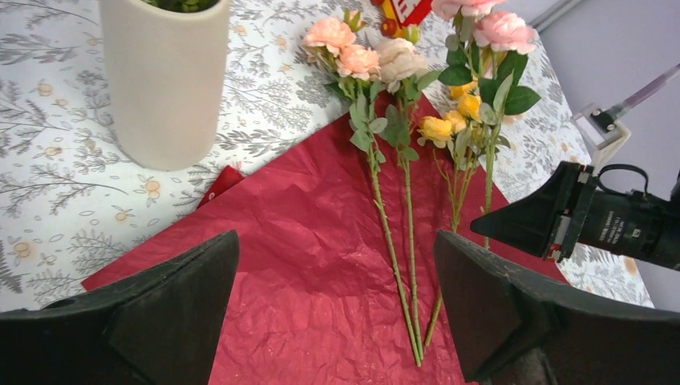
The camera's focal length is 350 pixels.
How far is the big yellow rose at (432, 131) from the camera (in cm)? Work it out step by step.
True span ≈ 5.1 cm
Endpoints: (419, 129), (451, 134)
Span in the image = √((451 − 419)² + (134 − 129)²) = 32 px
Depth = focal length × true span ÷ span in the image = 350 × 5.1 ÷ 32 = 55.8 cm
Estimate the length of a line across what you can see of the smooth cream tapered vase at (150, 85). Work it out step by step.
True span ≈ 8.5 cm
Endpoints: (109, 85), (222, 85)
Span in the image = 222 − 109 = 113 px
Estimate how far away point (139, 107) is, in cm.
26.8
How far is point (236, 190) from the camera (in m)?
0.391
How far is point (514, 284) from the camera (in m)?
0.086
